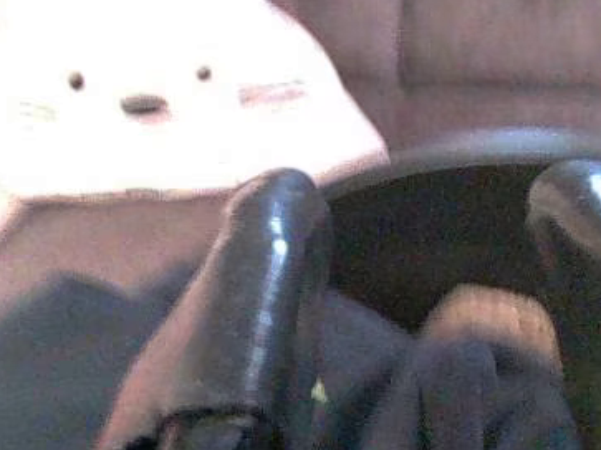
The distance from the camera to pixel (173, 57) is 63.2 cm.
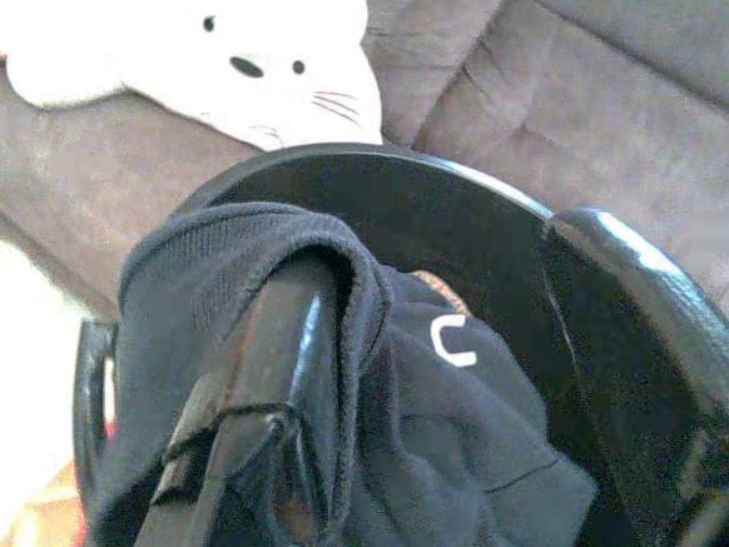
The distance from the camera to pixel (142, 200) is 64.9 cm.
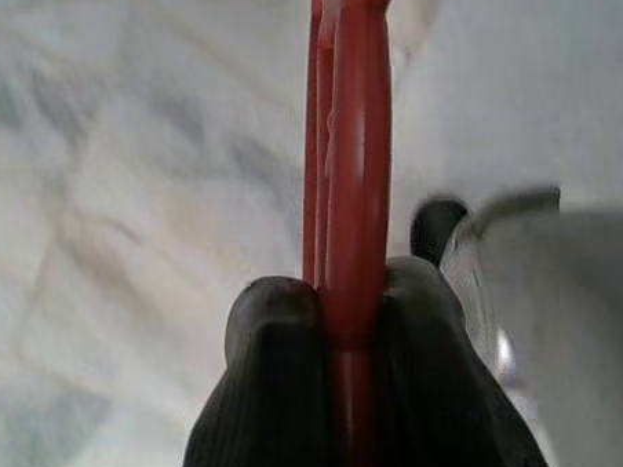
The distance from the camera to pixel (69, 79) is 61.5 cm.
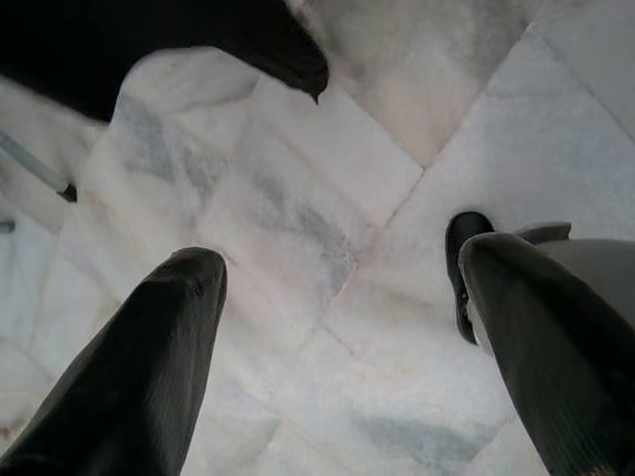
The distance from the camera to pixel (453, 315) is 60.9 cm.
